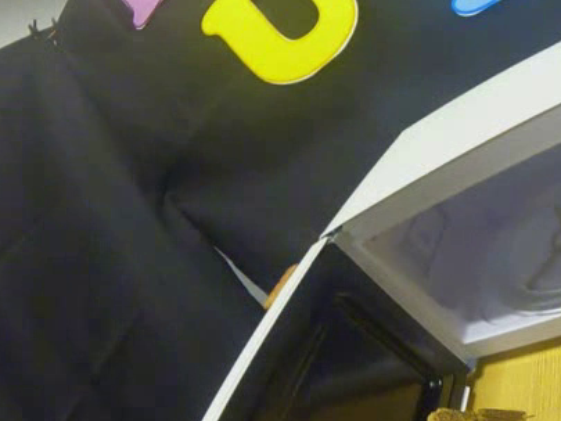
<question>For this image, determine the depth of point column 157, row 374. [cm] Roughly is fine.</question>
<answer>About 99 cm.</answer>
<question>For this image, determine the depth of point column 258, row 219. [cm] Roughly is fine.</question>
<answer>About 108 cm.</answer>
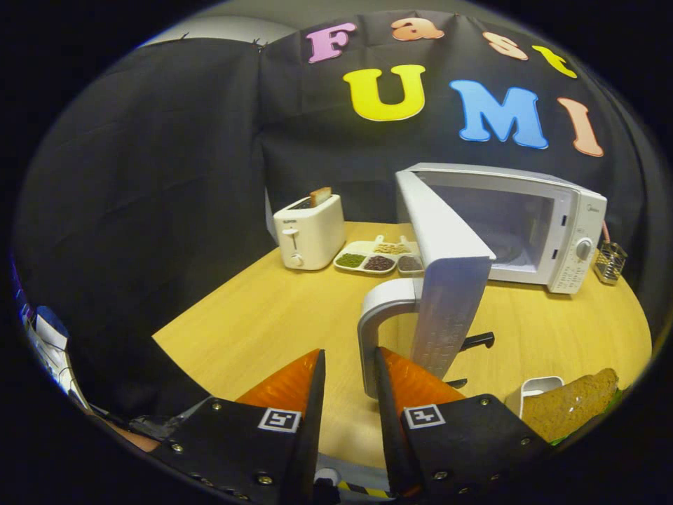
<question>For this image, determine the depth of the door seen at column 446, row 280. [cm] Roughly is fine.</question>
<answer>About 9 cm.</answer>
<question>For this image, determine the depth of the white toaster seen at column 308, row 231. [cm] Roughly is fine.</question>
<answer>About 52 cm.</answer>
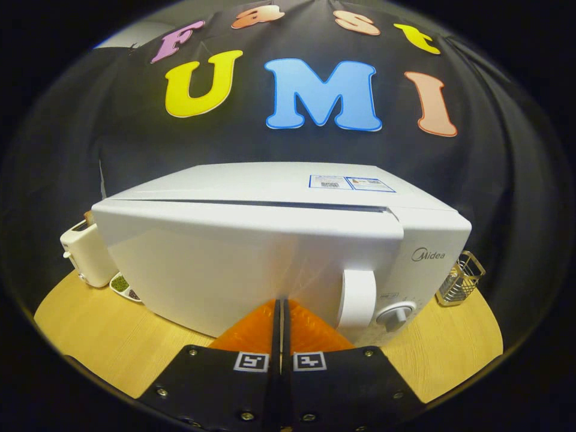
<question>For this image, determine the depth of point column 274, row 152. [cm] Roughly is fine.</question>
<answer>About 53 cm.</answer>
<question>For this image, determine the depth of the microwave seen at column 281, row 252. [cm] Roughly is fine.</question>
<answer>About 12 cm.</answer>
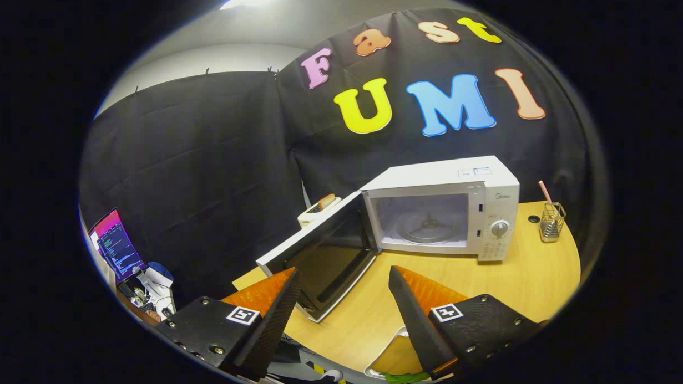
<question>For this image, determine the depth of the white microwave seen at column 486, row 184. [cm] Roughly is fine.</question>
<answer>About 27 cm.</answer>
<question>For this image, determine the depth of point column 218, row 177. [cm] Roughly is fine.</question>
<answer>About 84 cm.</answer>
